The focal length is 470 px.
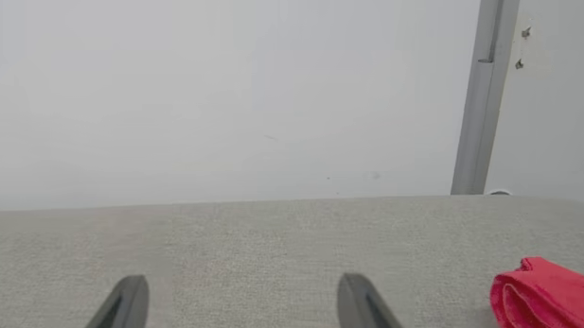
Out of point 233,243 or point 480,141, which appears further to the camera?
point 480,141

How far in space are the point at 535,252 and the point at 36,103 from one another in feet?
1.944

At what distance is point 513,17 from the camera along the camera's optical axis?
628mm

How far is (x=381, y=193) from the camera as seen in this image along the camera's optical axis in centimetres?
67.7

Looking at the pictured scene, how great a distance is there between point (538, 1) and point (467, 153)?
0.677 feet

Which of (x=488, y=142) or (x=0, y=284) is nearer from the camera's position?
(x=0, y=284)

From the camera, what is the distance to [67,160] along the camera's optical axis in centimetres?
63.2

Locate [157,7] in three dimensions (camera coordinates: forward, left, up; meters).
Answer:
(0.570, 0.164, 0.190)

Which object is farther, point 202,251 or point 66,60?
point 66,60

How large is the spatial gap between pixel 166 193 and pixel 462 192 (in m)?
0.427

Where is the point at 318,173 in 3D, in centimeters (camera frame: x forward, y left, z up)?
(66.3, -3.5, -1.4)

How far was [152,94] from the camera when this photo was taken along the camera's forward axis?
0.608 meters

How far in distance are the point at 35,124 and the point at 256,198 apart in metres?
0.323

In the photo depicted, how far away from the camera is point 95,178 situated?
0.645 meters

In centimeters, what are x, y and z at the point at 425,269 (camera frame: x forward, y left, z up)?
(35.9, -9.8, -8.0)

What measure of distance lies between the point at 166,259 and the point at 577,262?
31.7cm

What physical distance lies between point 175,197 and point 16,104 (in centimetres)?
24.9

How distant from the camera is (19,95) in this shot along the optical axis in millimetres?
593

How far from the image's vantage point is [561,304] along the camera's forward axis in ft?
0.788

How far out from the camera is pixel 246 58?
599 millimetres

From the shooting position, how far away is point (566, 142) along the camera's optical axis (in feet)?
2.375
